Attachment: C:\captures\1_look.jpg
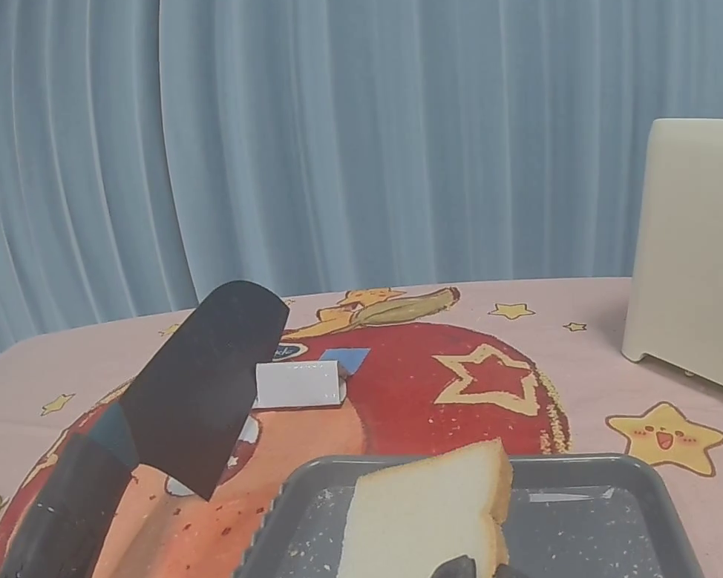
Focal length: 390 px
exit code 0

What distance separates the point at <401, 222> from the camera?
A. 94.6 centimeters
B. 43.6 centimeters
A
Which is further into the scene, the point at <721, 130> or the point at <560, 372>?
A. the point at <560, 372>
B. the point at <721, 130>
A
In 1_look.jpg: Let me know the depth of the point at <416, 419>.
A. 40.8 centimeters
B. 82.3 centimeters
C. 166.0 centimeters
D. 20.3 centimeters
D
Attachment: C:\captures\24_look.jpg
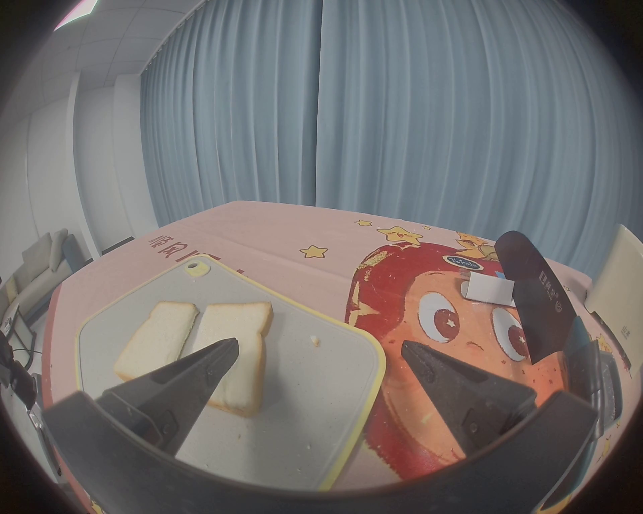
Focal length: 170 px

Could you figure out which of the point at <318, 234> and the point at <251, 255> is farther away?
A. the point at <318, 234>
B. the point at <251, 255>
A
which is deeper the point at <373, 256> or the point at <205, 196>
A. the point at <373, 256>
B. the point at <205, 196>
B
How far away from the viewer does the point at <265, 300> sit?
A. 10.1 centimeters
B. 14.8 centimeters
B
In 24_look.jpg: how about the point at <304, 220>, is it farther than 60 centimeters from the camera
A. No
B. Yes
A
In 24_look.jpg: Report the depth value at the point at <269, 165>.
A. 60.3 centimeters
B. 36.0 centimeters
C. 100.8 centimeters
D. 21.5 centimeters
C
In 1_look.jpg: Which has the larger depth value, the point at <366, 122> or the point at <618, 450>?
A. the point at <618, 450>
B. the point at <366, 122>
B
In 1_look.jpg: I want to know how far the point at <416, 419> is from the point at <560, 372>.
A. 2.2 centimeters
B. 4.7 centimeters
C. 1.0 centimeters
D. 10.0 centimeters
D
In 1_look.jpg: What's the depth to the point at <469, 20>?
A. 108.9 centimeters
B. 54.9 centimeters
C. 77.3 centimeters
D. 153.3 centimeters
C
